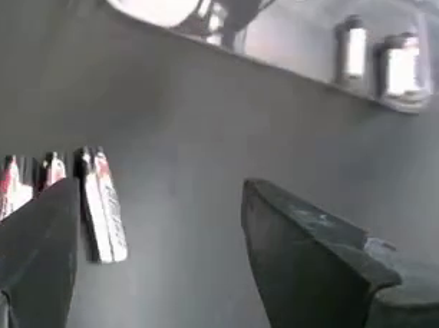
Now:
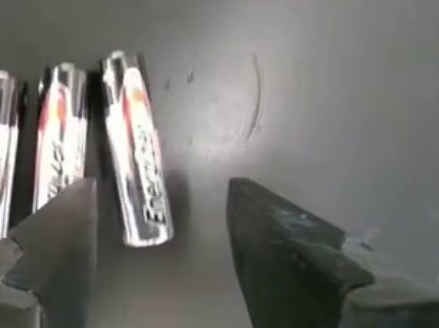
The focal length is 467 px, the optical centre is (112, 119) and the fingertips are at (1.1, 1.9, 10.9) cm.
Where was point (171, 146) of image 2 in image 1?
[126, 203]
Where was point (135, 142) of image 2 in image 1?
[107, 192]
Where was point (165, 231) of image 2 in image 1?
[127, 252]
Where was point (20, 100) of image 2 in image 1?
[35, 171]
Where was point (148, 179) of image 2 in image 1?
[112, 218]
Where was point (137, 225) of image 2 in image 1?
[110, 242]
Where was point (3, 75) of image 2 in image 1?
[23, 155]
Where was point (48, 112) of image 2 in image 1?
[50, 177]
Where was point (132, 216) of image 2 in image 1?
[107, 237]
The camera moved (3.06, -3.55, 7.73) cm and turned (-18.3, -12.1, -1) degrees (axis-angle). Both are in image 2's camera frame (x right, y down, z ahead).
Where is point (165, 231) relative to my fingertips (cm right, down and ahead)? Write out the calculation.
Same point in image 1: (127, 252)
Lens distortion: small
Corrected for the turn = (127, 252) rotated by (18.3, 12.1, 1) degrees = (225, 102)
Shift in y = 102 − 231 = -129 px
Pixels from centre = 102 − 119 = -17 px
Depth = (focal length × move down − pixels from centre × move ahead) ÷ shift = (467 × (-3.55) − (-17) × 7.73) ÷ (-129) = (-1657.85 − (-131.41)) ÷ (-129) = -1526.44 ÷ (-129) = 11.8 cm
Right of the camera = (x − centre x) × depth ÷ focal length = (165 − 112) × 11.8 ÷ 467 = 1.3 cm
Down from the camera = (y − centre y) × depth ÷ focal length = (231 − 119) × 11.8 ÷ 467 = 2.8 cm
From the fingertips = (right, down, depth) − fingertips = (1.3, 2.8, 11.8) − (1.1, 1.9, 10.9) = (0.2, 0.9, 0.9) cm
Is that point where the fingertips would close? maybe
